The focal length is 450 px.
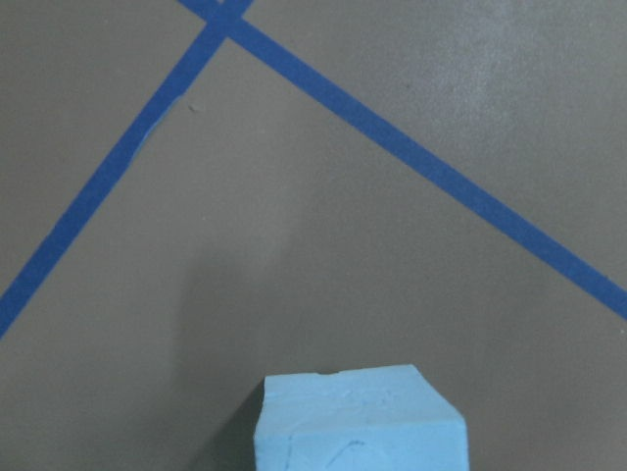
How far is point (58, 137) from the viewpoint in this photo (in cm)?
18.4

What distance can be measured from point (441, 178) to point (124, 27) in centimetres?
14.5

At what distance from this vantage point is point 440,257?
18.9cm

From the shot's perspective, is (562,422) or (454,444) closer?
(454,444)

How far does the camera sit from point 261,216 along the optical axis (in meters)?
0.19

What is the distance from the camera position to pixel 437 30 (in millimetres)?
190

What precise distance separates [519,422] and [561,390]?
0.02 metres

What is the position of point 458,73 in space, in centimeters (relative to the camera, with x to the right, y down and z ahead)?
(6.1, -6.8, 19.0)

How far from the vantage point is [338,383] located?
172 mm

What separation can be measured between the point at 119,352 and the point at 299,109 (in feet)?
0.41

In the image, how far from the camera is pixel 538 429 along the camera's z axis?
0.19 m

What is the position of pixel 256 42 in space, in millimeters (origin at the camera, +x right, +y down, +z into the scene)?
(-24, -79, 188)

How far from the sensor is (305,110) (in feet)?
0.62

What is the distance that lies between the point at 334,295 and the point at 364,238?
2.7 cm

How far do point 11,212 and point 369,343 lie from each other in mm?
156

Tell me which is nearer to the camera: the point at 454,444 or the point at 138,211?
the point at 454,444

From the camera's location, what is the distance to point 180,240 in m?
0.18

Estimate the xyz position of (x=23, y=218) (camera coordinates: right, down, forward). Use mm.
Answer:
(-118, -6, 183)

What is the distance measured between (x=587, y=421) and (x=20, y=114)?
26.8 centimetres

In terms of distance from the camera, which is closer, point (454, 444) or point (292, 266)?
point (454, 444)

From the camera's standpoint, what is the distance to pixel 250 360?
0.609 feet
